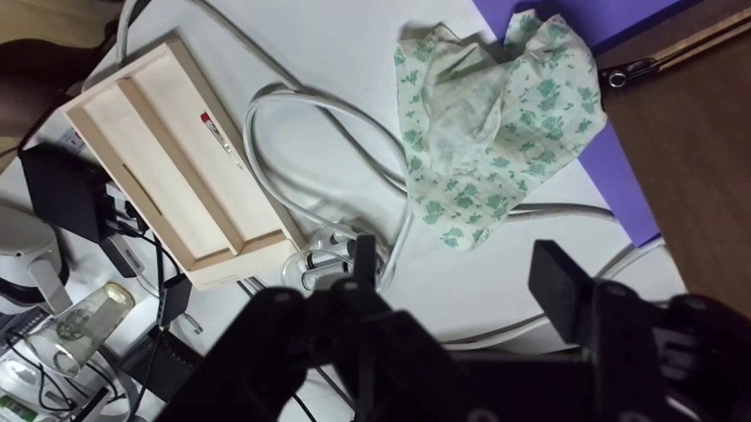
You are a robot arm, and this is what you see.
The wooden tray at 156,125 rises 3.2 centimetres from the table.
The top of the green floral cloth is 4.0 centimetres above the table.
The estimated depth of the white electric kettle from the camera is 67.9 centimetres.
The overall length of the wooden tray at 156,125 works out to 29.0 centimetres.
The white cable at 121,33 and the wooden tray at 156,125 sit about 10.2 centimetres from each other.
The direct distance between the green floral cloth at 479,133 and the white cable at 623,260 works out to 20.8 centimetres.
